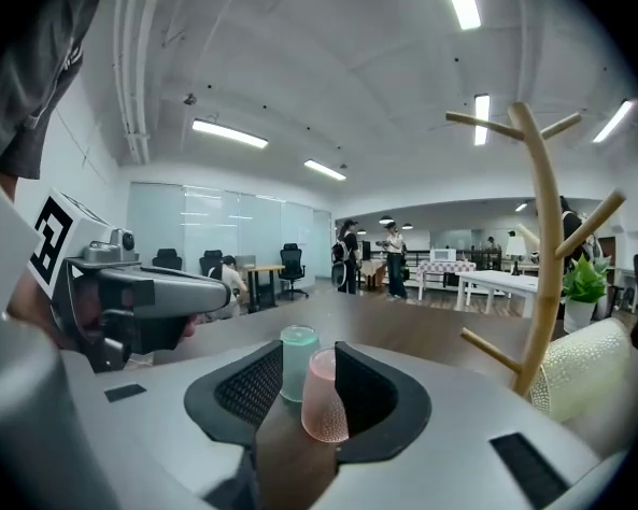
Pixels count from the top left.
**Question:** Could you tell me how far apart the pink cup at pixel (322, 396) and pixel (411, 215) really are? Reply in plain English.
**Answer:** I'd say 6.58 meters.

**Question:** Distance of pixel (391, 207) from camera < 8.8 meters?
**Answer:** yep

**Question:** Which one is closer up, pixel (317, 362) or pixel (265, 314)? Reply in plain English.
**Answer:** Pixel (317, 362), by the look of it.

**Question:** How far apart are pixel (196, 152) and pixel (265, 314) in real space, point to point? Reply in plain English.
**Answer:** Estimated: 3.82 meters.

